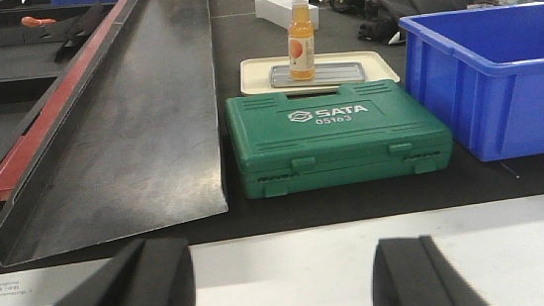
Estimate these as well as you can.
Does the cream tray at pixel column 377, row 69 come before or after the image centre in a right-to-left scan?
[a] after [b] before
[b] before
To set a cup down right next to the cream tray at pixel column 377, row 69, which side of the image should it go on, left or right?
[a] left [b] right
[b] right
